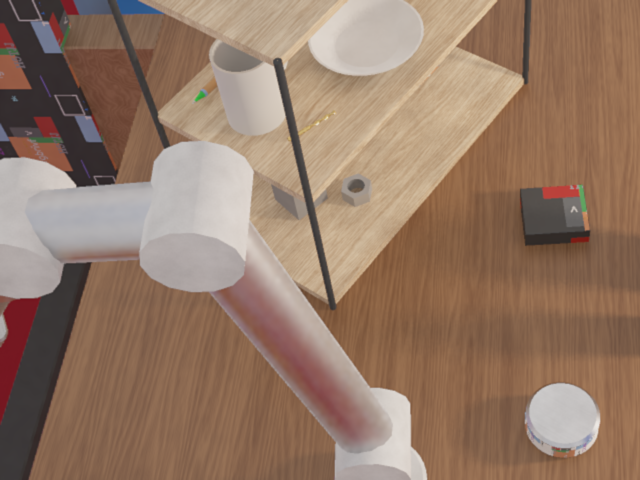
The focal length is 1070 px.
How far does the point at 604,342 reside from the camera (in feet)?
4.382

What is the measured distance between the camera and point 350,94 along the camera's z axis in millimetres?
1313

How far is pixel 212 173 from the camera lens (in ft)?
2.655

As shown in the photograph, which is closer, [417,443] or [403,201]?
[417,443]

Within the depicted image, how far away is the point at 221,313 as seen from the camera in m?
1.434

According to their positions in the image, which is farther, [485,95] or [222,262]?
[485,95]

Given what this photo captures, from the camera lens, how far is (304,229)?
4.864 ft

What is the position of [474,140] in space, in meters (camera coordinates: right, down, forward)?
(0.223, -0.144, 1.547)

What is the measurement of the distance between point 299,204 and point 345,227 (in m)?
0.071

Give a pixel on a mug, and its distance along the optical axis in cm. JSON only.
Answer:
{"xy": [247, 90], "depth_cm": 123.1}

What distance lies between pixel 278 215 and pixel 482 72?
38.7cm

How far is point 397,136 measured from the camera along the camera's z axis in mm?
1558

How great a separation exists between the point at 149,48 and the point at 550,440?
1.233m

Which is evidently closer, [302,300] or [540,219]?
[302,300]

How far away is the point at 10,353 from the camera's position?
8.417ft

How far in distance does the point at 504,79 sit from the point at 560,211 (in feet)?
0.875

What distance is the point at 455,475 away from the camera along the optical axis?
126.0 cm

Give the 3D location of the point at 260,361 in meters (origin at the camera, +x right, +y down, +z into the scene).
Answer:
(-0.077, 0.157, 1.384)

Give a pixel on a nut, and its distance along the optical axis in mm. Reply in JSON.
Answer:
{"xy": [358, 196], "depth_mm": 1478}
